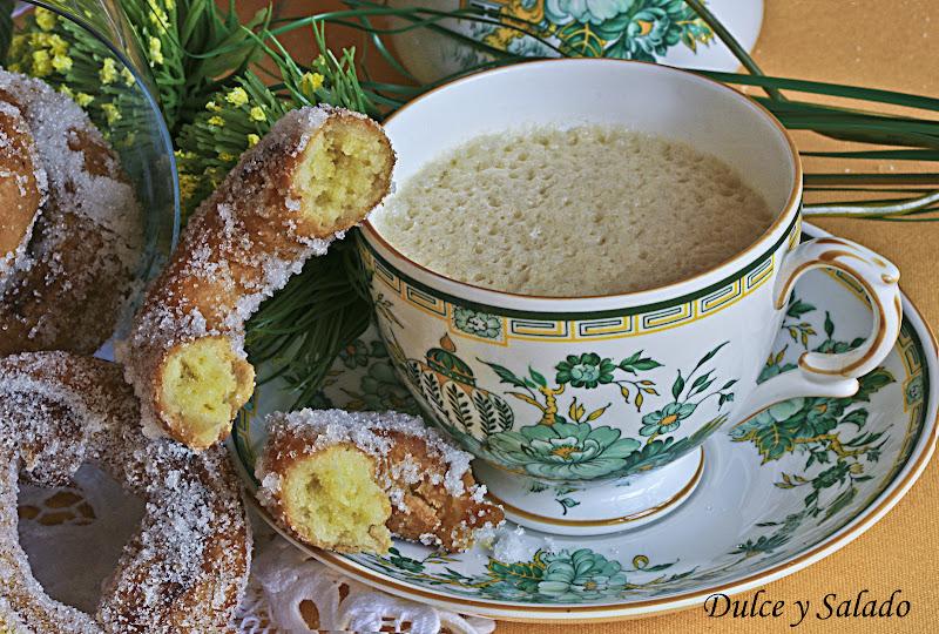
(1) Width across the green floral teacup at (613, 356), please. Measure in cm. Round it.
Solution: That'd be about 10 cm.
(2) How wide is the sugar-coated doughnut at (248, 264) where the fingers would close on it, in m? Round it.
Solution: I'd put it at 0.02 m.
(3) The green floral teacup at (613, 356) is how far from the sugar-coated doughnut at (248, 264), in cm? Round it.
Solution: My estimate is 8 cm.
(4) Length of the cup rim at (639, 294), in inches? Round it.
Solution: Best guess, 4 in.
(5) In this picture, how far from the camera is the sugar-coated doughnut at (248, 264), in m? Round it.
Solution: Depth: 0.37 m.
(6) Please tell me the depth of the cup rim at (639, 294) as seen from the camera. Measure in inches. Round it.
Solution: I'd say 14 in.
